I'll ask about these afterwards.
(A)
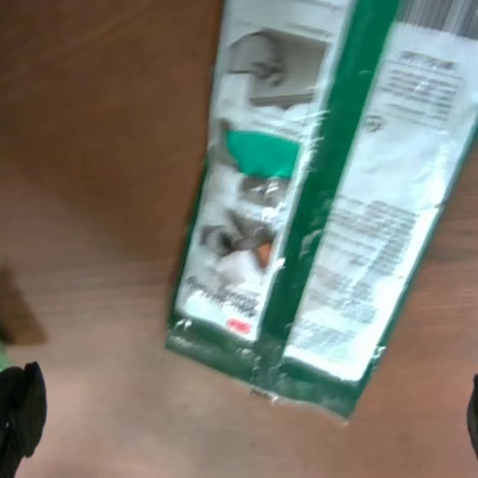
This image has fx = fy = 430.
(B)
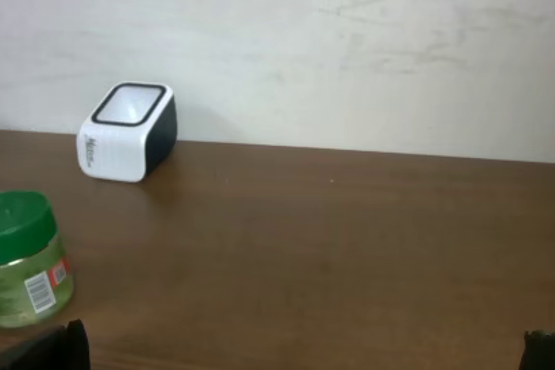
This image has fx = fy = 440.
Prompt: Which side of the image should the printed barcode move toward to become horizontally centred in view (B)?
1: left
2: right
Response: 2

